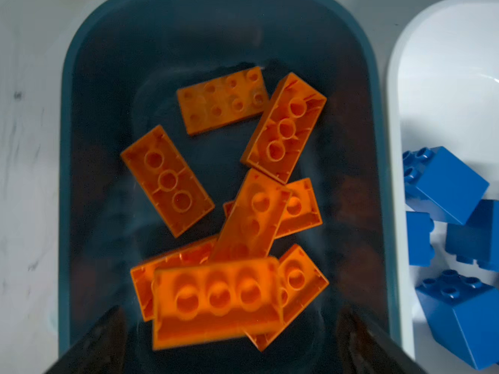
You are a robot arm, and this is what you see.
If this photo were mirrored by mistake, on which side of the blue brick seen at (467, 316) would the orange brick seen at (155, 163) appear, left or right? right
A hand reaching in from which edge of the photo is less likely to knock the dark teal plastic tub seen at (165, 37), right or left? right
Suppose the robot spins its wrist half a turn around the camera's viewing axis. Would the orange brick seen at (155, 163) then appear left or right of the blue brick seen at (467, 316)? right
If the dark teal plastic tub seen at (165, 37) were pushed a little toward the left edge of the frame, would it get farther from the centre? yes
